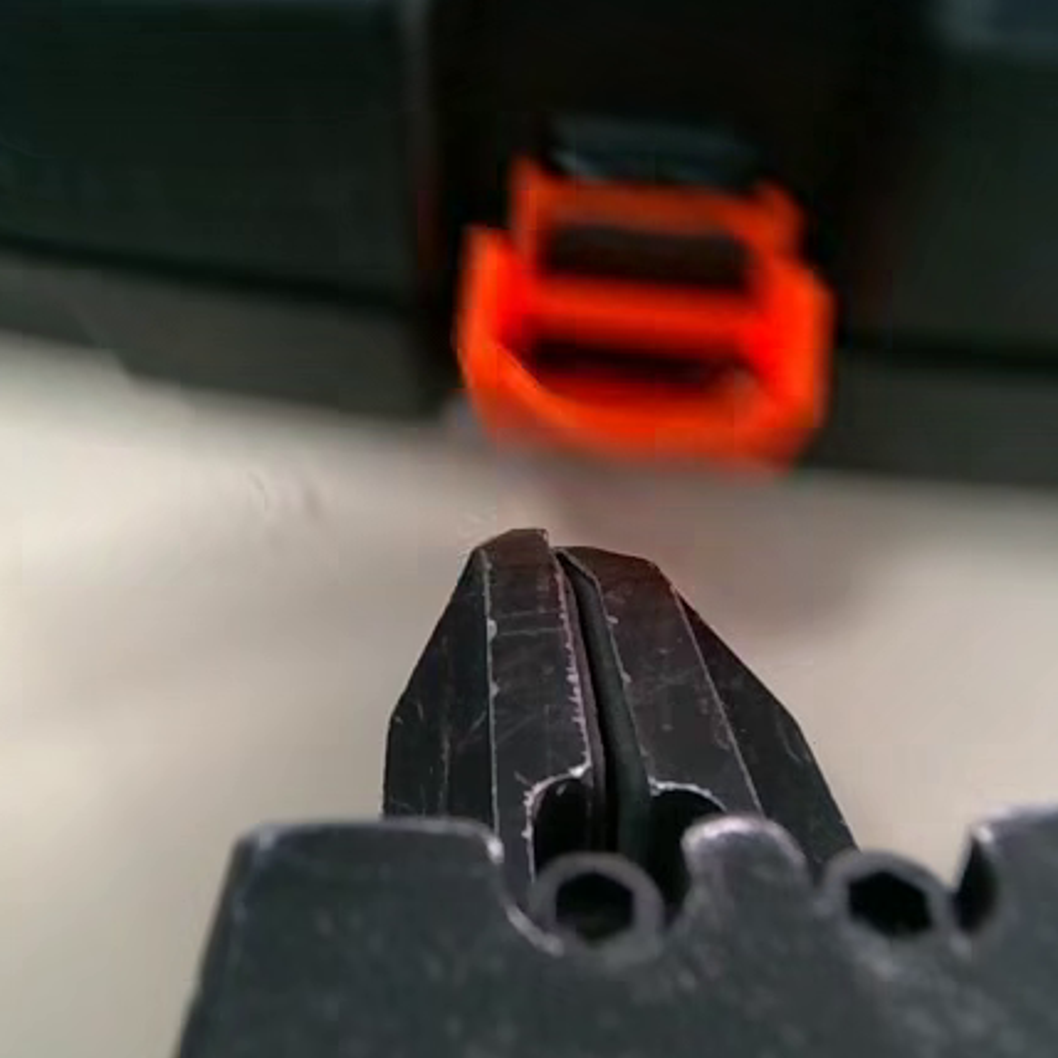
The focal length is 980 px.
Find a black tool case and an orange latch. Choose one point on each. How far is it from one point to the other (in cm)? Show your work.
Black tool case: pixel (213, 169), depth ≈ 8.4 cm
Orange latch: pixel (641, 317), depth ≈ 8.7 cm
Offset in the image plane ≈ 3.9 cm
Depth offset = 8.7 - 8.4 = 0.3 cm
Total distance = √(offset in the image plane² + depth offset²) = √(3.9² + 0.3²) = 3.9 cm
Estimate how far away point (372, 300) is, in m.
0.094
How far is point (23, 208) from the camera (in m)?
0.094
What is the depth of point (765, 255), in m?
0.085
